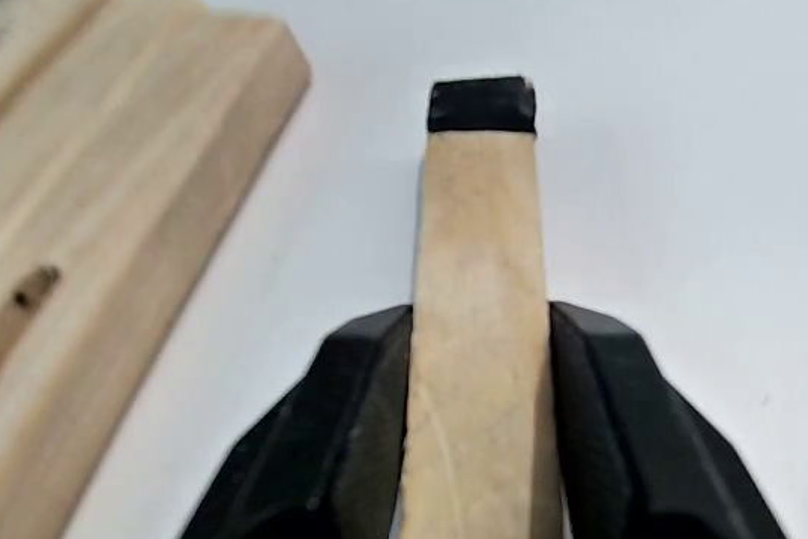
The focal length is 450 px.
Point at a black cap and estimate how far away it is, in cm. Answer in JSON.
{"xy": [482, 107], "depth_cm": 11.7}
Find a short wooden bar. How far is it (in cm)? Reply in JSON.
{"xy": [476, 222], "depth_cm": 10.3}
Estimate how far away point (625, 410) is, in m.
0.061
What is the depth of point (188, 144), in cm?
11.9
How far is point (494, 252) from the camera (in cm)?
9.9
